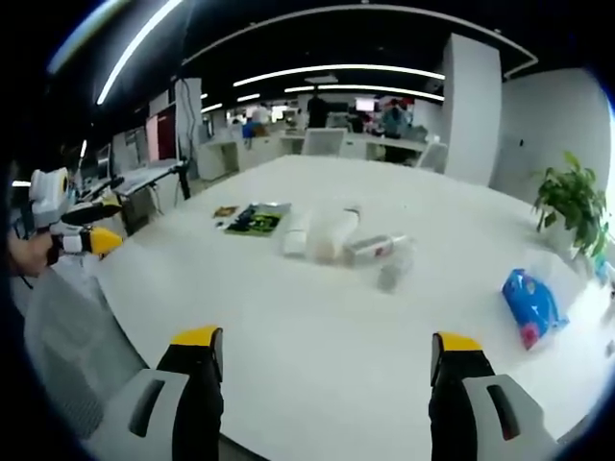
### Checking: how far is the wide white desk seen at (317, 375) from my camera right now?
17.8 cm.

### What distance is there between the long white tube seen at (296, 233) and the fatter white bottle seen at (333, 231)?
6.5 cm.

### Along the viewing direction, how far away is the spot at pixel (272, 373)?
17.8 cm.

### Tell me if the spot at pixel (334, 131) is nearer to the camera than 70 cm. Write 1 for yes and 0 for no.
0

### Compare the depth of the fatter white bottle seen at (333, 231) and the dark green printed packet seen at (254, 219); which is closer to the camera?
The fatter white bottle.

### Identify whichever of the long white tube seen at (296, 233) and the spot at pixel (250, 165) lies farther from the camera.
The spot at pixel (250, 165).

